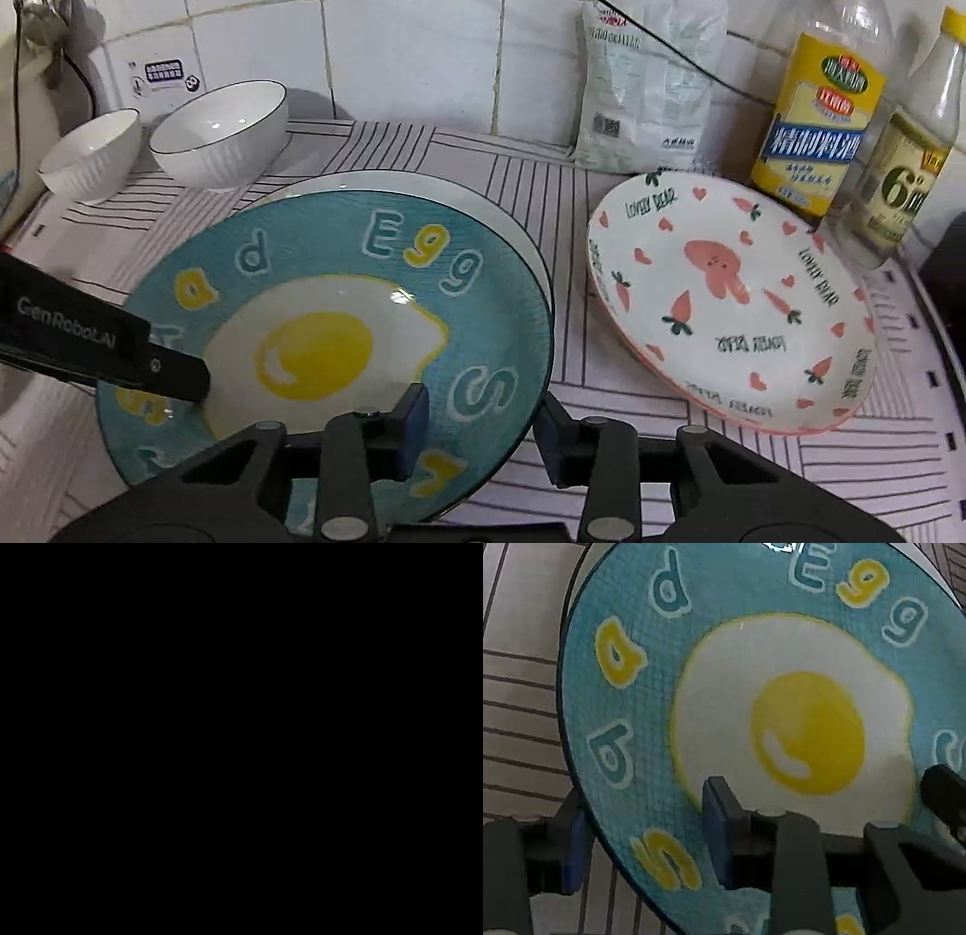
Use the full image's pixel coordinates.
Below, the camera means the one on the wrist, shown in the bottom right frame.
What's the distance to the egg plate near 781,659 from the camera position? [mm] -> 215 millimeters
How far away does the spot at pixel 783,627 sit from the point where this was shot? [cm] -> 21.9 centimeters
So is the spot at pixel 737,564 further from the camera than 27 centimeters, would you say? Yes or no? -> no
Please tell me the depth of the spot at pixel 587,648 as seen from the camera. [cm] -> 16.5 centimeters
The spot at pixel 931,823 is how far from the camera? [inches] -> 7.9 inches
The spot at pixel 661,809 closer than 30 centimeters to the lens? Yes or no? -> yes
